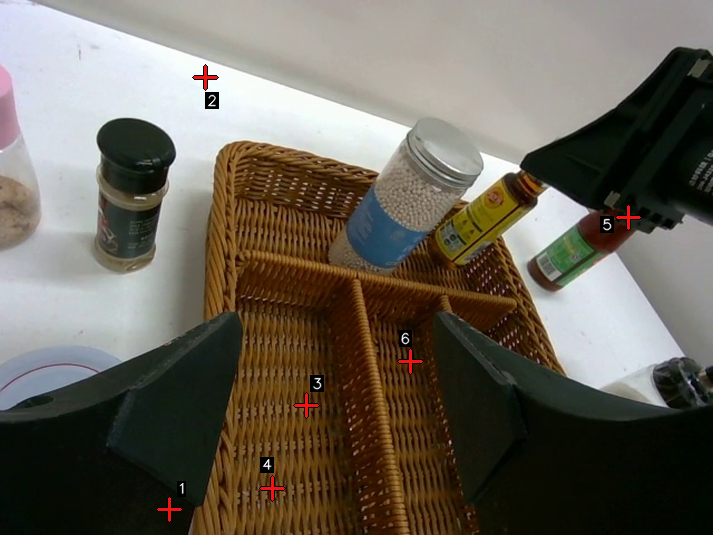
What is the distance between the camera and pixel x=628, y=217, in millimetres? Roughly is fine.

276 mm

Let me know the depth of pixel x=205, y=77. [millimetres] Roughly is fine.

493 mm

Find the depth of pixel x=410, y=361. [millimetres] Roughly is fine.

371 mm

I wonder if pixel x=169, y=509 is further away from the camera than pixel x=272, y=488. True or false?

false

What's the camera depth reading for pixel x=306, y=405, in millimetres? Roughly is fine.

303 mm

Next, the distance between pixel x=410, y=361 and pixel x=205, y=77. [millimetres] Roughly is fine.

389 mm

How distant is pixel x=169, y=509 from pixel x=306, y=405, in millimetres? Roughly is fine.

214 mm

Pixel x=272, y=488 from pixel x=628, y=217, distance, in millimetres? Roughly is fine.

281 mm

